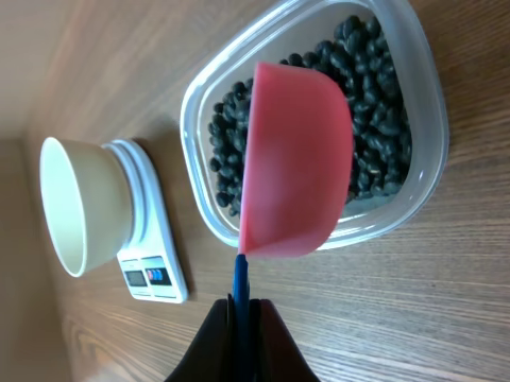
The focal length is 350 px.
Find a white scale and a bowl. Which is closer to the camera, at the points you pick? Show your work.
White scale: at (148, 259), depth ≈ 43.9 cm
Bowl: at (299, 21), depth ≈ 16.9 cm
Comparison: 16.9 < 43.9
Closer to the camera: bowl
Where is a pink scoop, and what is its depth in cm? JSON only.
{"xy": [299, 144], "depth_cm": 10.1}
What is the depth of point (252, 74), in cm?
21.3
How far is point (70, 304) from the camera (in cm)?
91.0
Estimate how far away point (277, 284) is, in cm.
30.2
